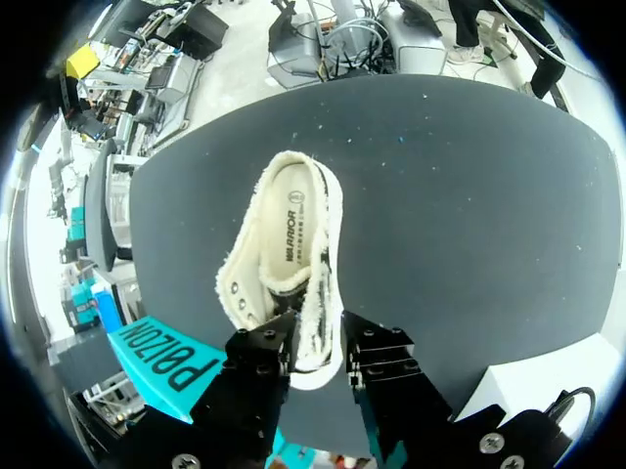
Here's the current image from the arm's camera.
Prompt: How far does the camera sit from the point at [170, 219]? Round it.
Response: 31 cm, roughly.

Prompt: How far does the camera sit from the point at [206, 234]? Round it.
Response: 28 cm, roughly.

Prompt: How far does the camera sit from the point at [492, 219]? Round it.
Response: 16 cm, roughly.

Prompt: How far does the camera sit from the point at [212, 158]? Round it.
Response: 26 cm, roughly.

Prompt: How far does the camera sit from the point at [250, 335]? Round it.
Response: 9 cm, roughly.

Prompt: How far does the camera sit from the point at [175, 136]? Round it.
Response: 131 cm, roughly.

